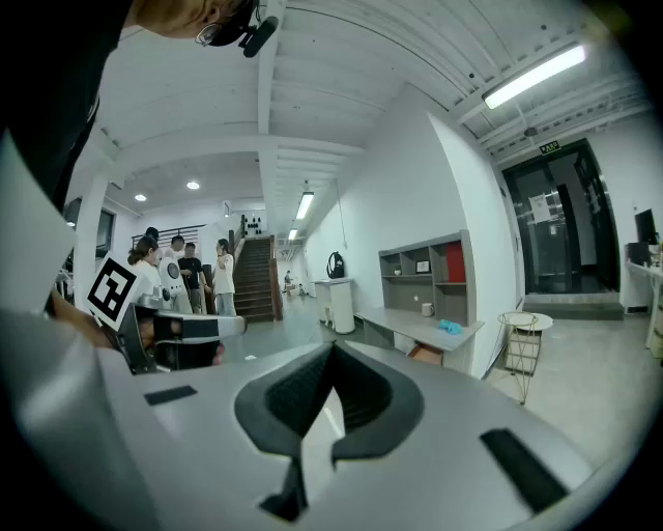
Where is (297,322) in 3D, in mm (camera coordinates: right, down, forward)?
(-725, 1078, 2841)

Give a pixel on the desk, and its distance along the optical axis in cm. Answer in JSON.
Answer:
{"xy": [413, 324], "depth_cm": 103.6}

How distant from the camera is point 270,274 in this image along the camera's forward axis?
3147 millimetres

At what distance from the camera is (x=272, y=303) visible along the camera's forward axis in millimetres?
3094

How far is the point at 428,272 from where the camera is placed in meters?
1.18

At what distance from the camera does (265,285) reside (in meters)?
3.70

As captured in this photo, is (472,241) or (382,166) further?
(382,166)

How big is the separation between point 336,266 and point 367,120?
87.88 inches

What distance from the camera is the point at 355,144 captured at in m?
1.78

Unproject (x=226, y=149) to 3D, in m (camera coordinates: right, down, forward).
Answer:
(-1.290, -1.364, 1.368)

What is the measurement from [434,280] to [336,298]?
1360mm

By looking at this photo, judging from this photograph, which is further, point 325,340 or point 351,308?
point 351,308

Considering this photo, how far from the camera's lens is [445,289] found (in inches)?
41.49

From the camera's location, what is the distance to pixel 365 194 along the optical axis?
1971mm

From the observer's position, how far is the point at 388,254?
154.6 cm

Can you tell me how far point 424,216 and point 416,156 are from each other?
0.56 m

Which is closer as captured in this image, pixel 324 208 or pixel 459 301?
pixel 459 301

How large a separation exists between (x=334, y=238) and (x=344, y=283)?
1246mm
